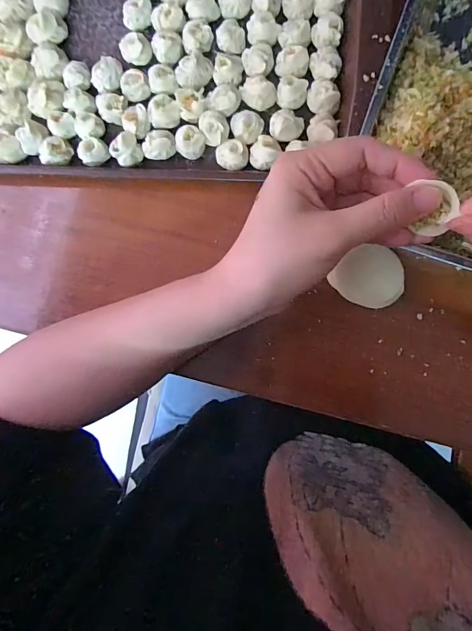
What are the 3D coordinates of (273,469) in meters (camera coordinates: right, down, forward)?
(0.029, 0.106, 0.289)

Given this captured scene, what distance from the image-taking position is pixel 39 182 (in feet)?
1.099

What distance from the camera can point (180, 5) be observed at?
0.286 m

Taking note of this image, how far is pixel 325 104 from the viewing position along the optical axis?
0.266 metres

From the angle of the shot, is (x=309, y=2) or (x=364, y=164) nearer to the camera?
(x=364, y=164)

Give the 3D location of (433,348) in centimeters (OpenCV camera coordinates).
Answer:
(14.8, 2.2, 28.1)

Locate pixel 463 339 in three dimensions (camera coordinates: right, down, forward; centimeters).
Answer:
(16.9, 1.5, 27.7)

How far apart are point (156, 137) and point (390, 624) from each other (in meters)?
0.342

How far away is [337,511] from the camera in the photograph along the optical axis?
26.8 centimetres

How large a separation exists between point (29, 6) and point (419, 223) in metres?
0.378

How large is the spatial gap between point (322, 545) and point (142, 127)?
0.319 m

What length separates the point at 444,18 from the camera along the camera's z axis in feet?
0.845

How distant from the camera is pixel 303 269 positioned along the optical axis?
0.197m

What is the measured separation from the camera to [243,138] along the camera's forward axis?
28.0 centimetres

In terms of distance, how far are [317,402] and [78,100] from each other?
31.3cm

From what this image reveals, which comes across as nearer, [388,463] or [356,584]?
[356,584]

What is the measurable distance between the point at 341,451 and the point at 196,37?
37.4cm

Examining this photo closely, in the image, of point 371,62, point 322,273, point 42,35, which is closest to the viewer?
point 322,273

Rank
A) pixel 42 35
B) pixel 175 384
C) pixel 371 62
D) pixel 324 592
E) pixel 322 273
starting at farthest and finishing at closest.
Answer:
pixel 175 384 → pixel 42 35 → pixel 371 62 → pixel 324 592 → pixel 322 273

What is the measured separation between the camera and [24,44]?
1.033 feet

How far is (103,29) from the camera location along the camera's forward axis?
1.021 feet

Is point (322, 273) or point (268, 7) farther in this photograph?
point (268, 7)

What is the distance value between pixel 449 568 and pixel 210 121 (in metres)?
0.339
